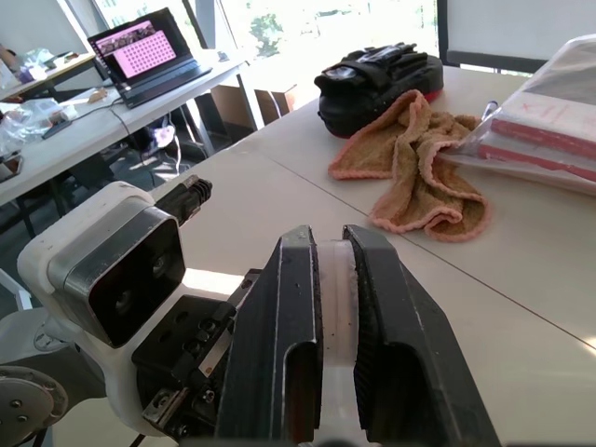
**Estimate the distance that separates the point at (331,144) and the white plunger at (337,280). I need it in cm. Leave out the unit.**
53.9

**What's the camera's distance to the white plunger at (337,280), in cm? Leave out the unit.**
7.6

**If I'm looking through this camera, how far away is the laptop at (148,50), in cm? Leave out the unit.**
145.6

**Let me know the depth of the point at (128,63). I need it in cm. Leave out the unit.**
144.3

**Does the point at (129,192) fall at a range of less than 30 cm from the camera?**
Yes.

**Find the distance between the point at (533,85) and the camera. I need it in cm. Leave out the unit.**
42.6

